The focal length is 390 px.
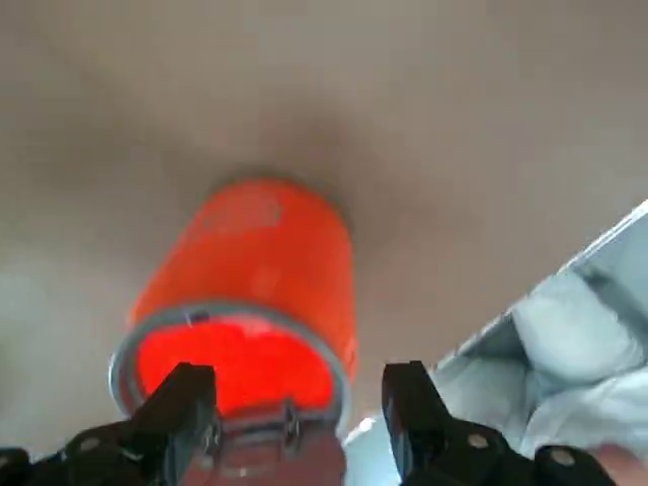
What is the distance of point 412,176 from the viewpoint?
0.40 meters

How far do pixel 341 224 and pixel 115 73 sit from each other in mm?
254

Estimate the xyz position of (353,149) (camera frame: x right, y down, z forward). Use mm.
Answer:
(26, -97, 388)

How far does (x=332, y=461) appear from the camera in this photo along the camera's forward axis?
0.26m

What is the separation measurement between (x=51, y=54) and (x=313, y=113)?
0.788 ft

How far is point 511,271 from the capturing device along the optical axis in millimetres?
456

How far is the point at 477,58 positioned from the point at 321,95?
0.471ft

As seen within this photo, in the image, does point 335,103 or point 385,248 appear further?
point 385,248

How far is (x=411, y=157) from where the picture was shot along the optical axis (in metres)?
0.39

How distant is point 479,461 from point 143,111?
397 millimetres

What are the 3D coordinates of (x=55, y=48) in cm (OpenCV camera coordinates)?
(-24.2, -17.8, 34.6)

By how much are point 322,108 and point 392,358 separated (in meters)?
0.33

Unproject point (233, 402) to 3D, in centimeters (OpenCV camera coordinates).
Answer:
(-7.5, 12.5, 31.4)

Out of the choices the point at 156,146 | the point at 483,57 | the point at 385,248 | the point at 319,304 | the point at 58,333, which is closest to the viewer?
the point at 319,304

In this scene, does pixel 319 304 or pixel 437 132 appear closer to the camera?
pixel 319 304

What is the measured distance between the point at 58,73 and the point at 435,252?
16.34 inches

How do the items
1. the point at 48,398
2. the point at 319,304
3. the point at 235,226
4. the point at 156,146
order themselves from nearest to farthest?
the point at 319,304 < the point at 235,226 < the point at 156,146 < the point at 48,398

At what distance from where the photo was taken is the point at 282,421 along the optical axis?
29.1 centimetres

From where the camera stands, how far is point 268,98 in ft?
1.20

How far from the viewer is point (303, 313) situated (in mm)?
247

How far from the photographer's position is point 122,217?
426 mm

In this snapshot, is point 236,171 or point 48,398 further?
point 48,398

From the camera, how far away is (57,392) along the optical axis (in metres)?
0.56
